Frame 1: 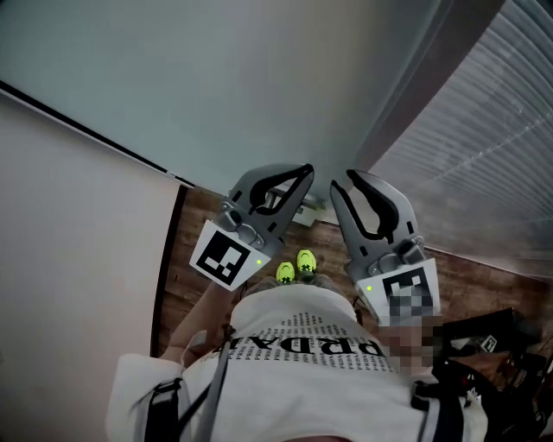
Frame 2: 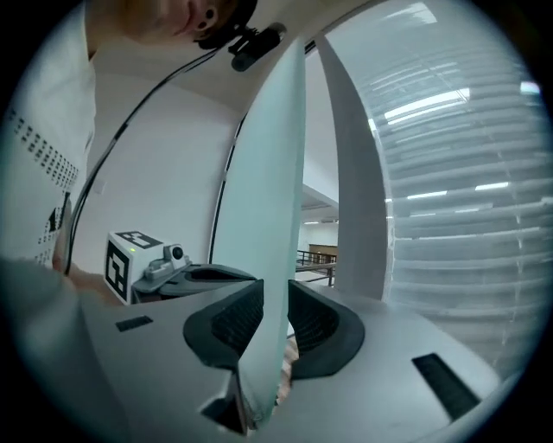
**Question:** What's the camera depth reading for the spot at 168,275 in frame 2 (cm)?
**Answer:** 12.3

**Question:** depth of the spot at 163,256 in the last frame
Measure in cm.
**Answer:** 14.0

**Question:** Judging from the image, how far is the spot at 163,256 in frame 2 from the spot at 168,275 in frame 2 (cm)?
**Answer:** 3.3

